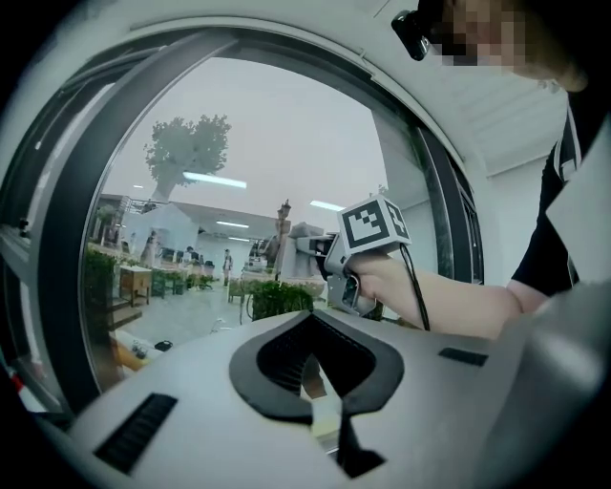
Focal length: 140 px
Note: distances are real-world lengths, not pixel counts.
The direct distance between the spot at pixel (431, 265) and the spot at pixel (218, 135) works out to 141.4 cm.
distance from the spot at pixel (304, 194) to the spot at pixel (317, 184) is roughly 9.0 cm
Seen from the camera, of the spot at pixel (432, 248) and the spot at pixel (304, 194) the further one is the spot at pixel (432, 248).
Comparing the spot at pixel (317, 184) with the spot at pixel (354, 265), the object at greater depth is the spot at pixel (317, 184).
